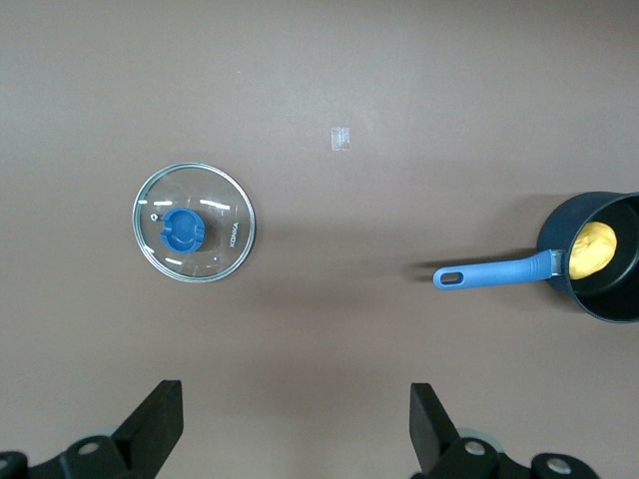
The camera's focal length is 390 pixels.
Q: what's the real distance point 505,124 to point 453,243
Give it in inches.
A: roughly 7.0 in
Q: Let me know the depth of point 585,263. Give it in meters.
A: I'd estimate 0.528 m.
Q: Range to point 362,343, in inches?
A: Its depth is about 23.1 in.
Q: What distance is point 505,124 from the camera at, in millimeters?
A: Depth: 523 mm.
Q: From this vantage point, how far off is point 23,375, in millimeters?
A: 594 mm from the camera.
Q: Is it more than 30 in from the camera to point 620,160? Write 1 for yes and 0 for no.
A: 0
